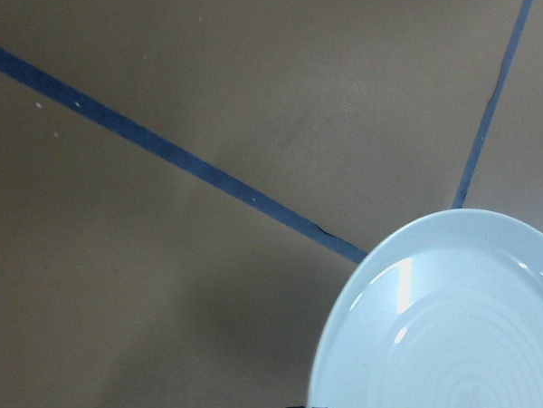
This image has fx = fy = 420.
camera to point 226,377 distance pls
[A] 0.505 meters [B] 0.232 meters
B

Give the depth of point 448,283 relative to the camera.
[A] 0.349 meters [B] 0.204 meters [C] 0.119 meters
B

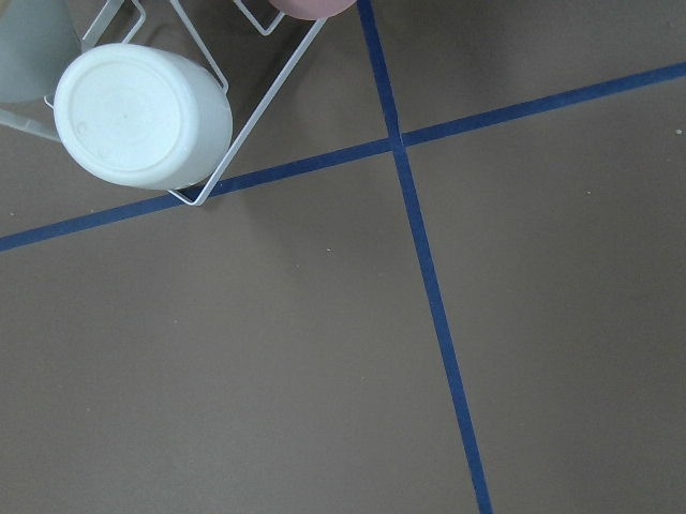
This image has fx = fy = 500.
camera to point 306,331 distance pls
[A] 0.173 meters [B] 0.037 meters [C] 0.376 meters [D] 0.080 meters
C

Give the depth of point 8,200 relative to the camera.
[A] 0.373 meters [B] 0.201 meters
A

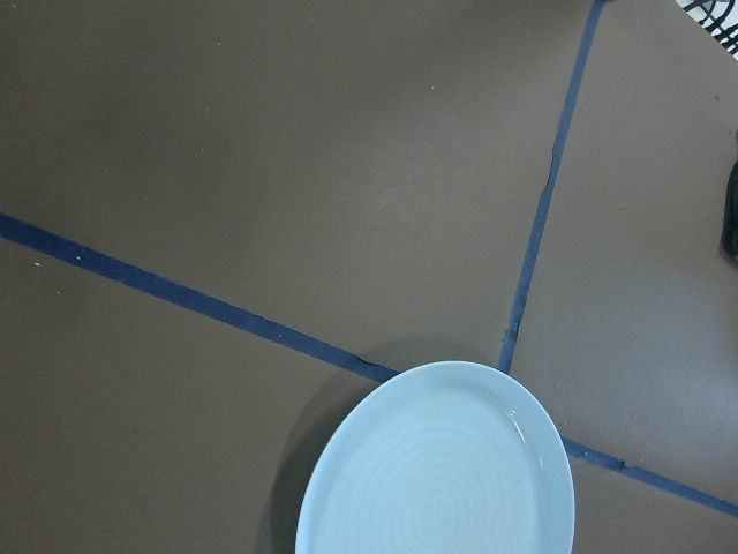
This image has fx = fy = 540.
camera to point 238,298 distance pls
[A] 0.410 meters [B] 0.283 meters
B

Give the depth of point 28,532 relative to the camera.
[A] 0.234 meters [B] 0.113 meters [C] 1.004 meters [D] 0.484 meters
A

